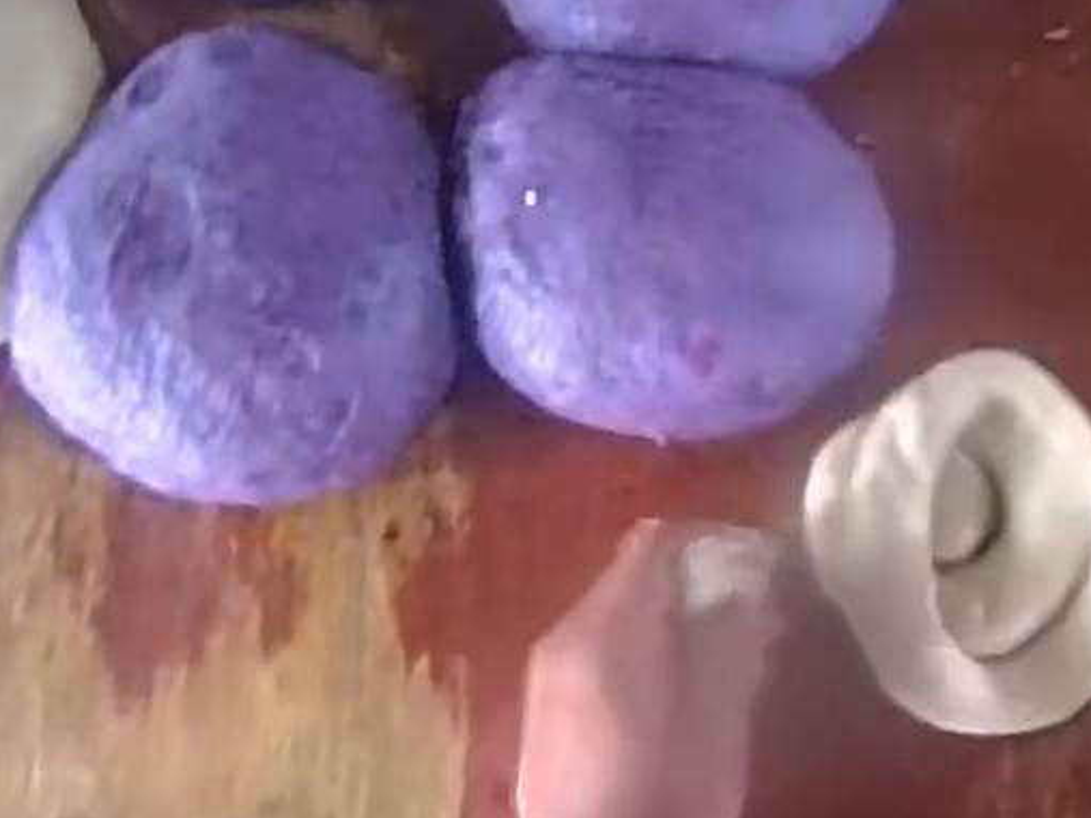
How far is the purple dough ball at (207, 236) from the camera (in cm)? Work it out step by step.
Opposite edges: (231, 24), (231, 508)
Real size ≈ 17.6 cm
Size in the image = 508 − 24 = 484 px
Focal length ≈ 1460 px
Depth = focal length × real size / size in the image = 1460 × 17.6 / 484 = 53.1 cm
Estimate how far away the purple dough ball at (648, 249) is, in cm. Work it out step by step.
Opposite edges: (456, 247), (895, 247)
Real size ≈ 15.9 cm
Size in the image = 895 − 456 = 439 px
Depth = focal length × real size / size in the image = 1460 × 15.9 / 439 = 52.9 cm
